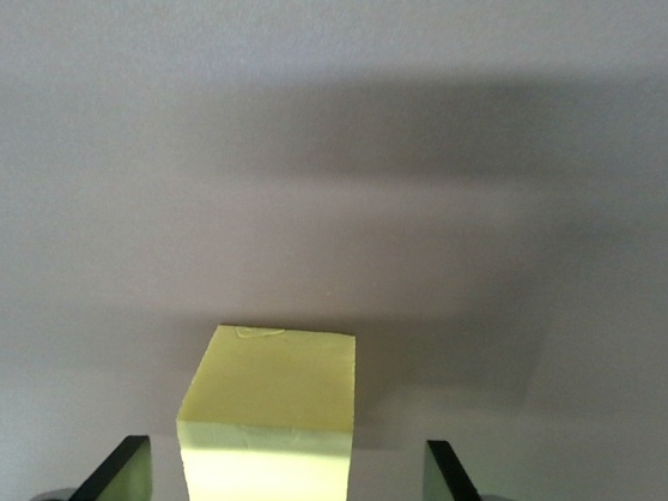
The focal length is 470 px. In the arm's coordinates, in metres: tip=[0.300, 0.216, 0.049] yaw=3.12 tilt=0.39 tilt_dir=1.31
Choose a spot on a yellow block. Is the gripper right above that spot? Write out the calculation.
Yellow block: pixel (272, 416)
Going straight down, the gripper lands at: (288, 463)
Offset right in the picture ≈ -0.005 m
Offset up in the picture ≈ 0.018 m
Picture right, in the arm's axes = (cos(yaw), sin(yaw)) = (cos(3.12), sin(3.12)) = (-1.000, 0.022)
Picture up, in the arm's axes = (-sin(yaw), cos(yaw)) = (-0.022, -1.000)
Move = offset right × picture right + offset up × picture up = -0.005 × (-1.000, 0.022) + 0.018 × (-0.022, -1.000) = (0.005, -0.018) m
Goal = tip + move = (0.300, 0.216) + (0.005, -0.018) = (0.305, 0.198) m
Length of the move = √(0.005² + (-0.018)²) = 0.019 m
Lined up (within 0.02 m)? 0.019 < 0.02, so yes
